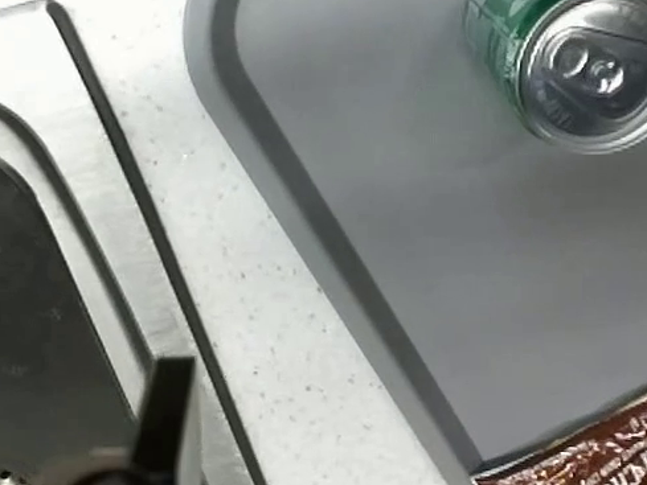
Find the distance between the spot at column 249, row 177 and the camera.
A. 16.9 inches
B. 29.3 inches
A. 16.9 inches
How far away from the viewer does the spot at column 58, row 423 sit?
A. 12.1 inches
B. 17.3 inches
C. 24.7 inches
C. 24.7 inches
I'd like the distance from the camera to the spot at column 266, row 294.
A. 4.5 inches
B. 8.9 inches
C. 17.8 inches
D. 2.3 inches
C. 17.8 inches
Distance of the spot at column 336, row 202 from the lens?
A. 80.0 inches
B. 37.0 inches
C. 17.1 inches
C. 17.1 inches
